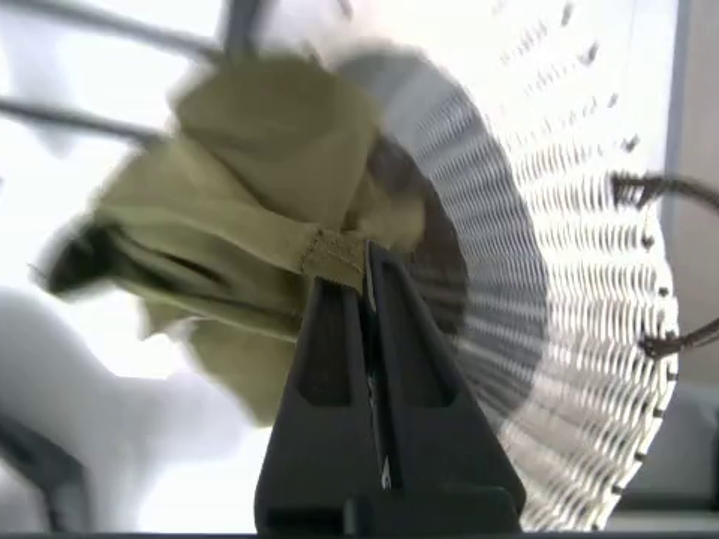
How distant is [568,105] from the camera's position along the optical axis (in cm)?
41.0

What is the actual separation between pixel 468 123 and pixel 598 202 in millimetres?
163

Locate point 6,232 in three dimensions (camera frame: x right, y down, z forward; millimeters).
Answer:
(-482, -50, 623)

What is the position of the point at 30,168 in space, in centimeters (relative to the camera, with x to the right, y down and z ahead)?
(-45.0, -13.9, 62.8)

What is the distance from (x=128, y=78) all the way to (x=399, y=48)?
41.3 centimetres

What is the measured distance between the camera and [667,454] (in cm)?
101.0

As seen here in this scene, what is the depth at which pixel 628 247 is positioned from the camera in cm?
41.5

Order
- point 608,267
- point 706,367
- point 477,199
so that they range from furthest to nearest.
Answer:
1. point 706,367
2. point 477,199
3. point 608,267

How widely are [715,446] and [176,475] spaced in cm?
103.9

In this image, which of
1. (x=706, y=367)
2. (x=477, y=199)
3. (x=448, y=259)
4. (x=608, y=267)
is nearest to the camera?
(x=608, y=267)

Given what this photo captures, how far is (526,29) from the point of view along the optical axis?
395mm

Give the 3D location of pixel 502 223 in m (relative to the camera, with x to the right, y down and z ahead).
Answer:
(0.160, -0.052, 0.567)

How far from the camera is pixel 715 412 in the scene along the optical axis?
3.392 feet

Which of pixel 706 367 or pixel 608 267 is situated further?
pixel 706 367

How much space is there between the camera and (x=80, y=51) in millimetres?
637

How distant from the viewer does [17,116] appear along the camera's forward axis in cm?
61.6

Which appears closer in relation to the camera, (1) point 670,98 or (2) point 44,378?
(2) point 44,378

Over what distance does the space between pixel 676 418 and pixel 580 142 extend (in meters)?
0.86

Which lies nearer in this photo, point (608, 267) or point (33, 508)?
point (608, 267)

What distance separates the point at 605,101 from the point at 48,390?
2.441ft

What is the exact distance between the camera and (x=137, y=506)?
2.315 feet

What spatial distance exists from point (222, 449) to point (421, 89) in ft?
1.94

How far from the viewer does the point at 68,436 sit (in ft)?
2.19
